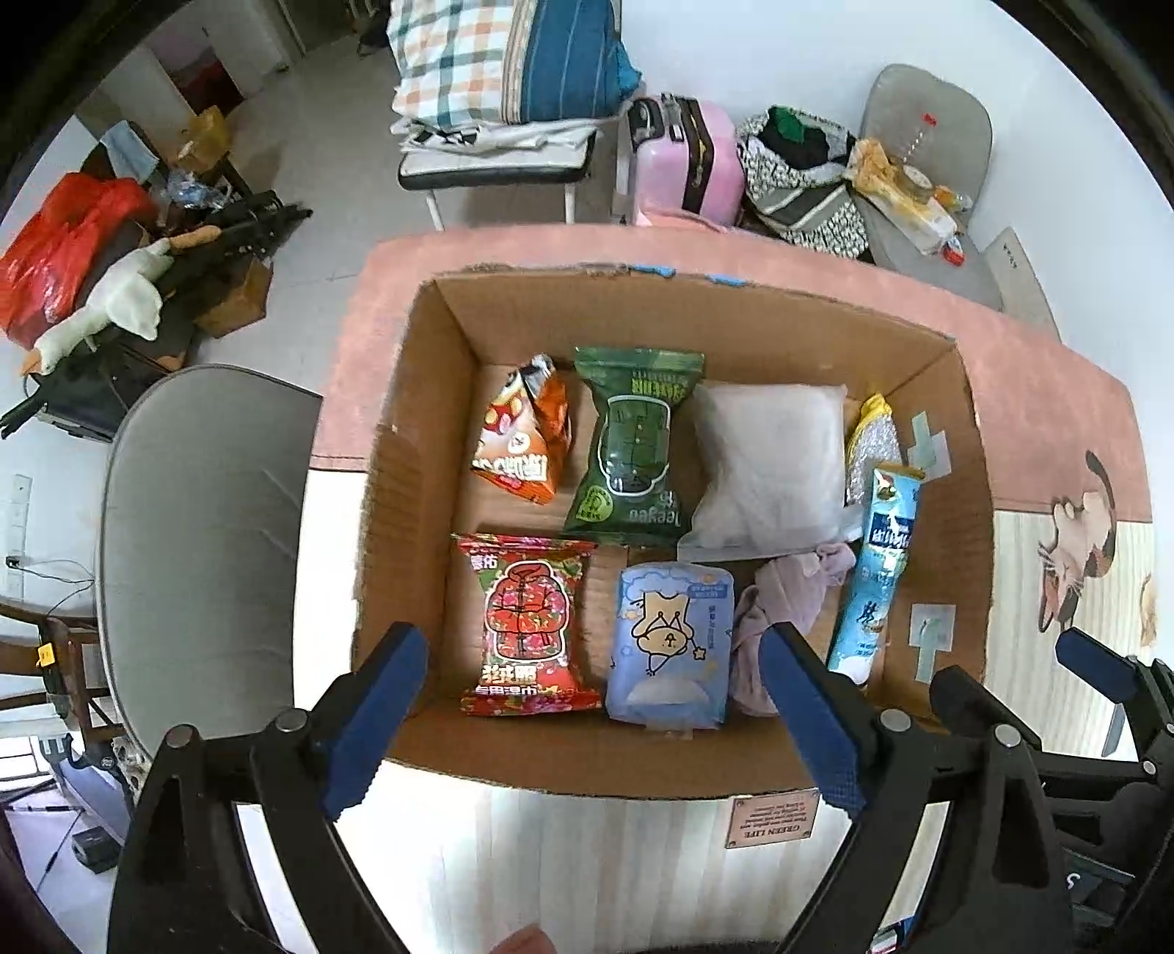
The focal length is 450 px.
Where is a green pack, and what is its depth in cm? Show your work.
Location: (635, 448)
Edges: (628, 546), (640, 348)
Size in the image = sqrt((640 - 628)**2 + (546 - 348)**2) = 198 px
Actual size ~ 12.3 cm
Depth = focal length * actual size / size in the image = 450 * 12.3 / 198 = 28.0 cm
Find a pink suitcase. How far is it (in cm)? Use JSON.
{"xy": [683, 162], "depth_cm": 66.2}
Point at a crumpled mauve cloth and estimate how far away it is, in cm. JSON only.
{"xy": [778, 610], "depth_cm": 23.5}
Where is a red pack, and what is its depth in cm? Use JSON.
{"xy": [529, 624], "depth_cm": 23.9}
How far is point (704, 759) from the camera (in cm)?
19.1
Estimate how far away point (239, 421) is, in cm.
29.1
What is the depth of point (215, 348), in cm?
112.6
